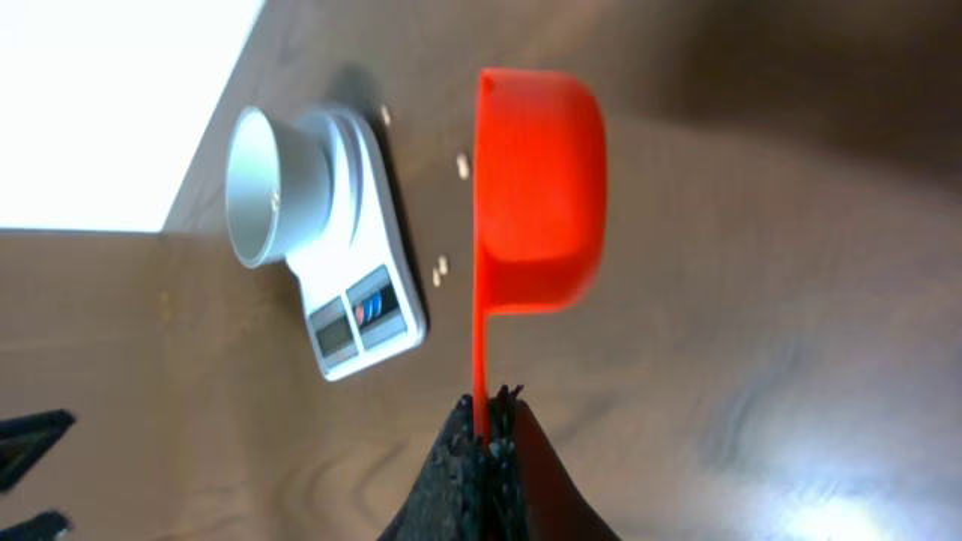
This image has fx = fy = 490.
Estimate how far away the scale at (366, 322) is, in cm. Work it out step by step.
Real size ≈ 19.9 cm
Opposite edges: (287, 127), (353, 372)
Size in pixels = √((353 − 287)² + (372 − 127)²) = 254 px
Depth = focal length × real size ÷ size in pixels = 490 × 19.9 ÷ 254 = 38.4 cm
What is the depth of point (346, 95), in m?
0.435
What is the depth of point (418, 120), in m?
0.358
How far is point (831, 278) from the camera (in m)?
0.177
